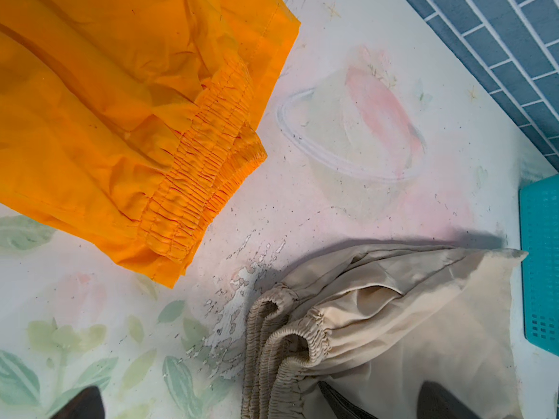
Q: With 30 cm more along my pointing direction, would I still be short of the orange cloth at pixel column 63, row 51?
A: no
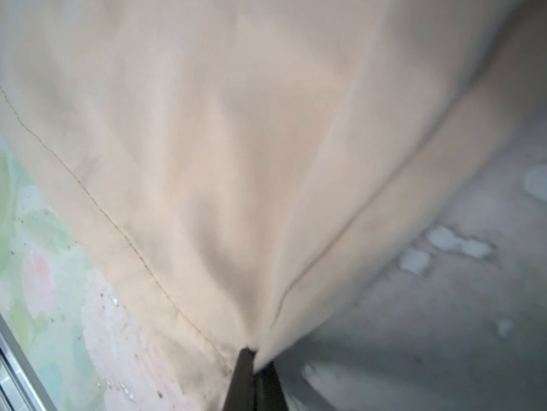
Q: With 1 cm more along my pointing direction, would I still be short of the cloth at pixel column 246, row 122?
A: yes
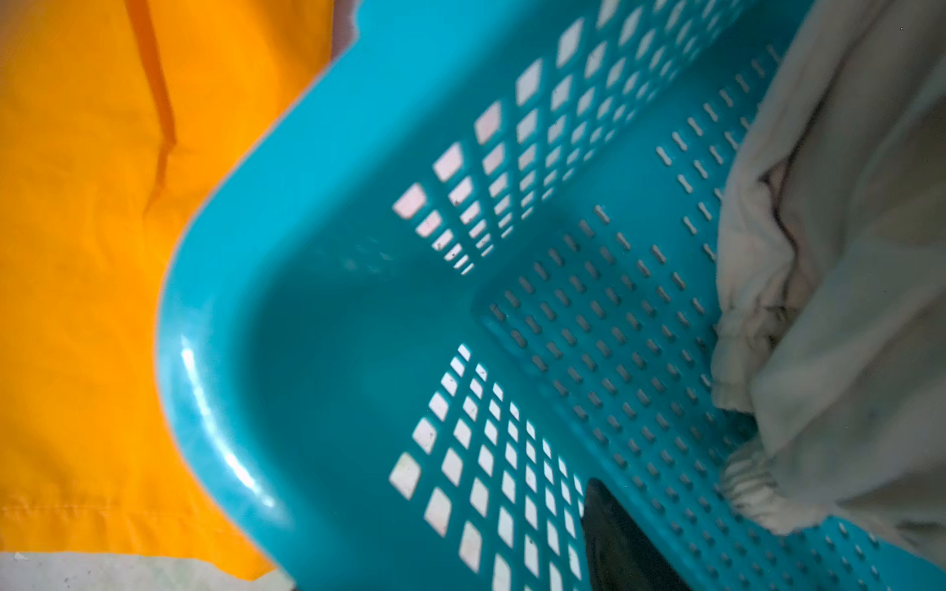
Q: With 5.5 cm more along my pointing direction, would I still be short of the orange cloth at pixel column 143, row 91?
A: yes
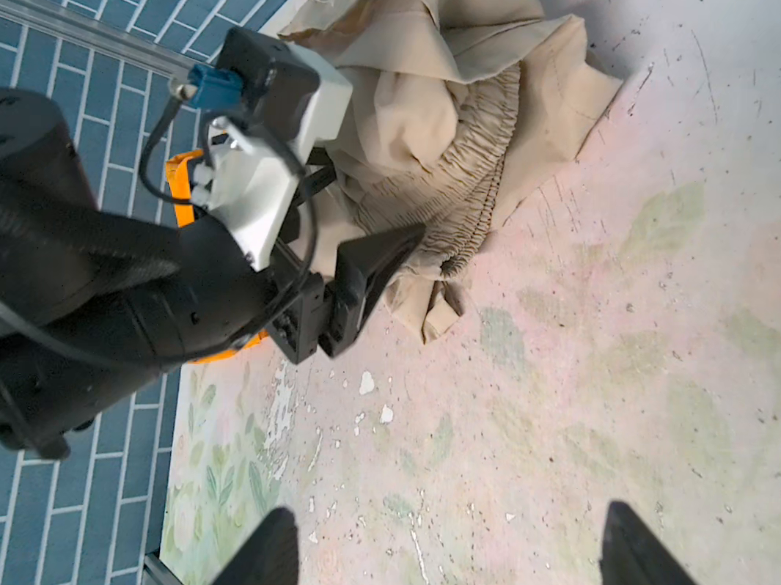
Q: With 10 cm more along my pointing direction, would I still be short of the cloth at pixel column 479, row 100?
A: yes
